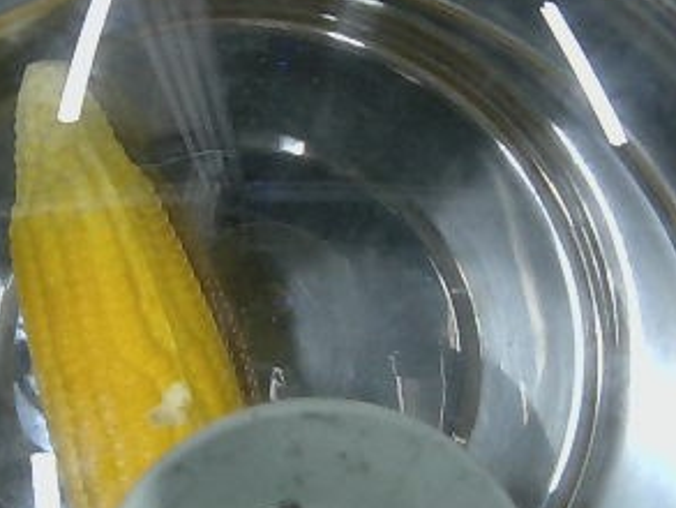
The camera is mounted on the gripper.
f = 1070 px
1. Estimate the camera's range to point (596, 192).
25.0 cm
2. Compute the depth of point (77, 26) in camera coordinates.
21.0 cm
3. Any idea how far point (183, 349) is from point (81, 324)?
2.4 cm
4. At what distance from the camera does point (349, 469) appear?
15.9 cm
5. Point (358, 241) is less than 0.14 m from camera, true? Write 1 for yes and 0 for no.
0
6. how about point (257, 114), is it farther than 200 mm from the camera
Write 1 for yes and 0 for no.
1
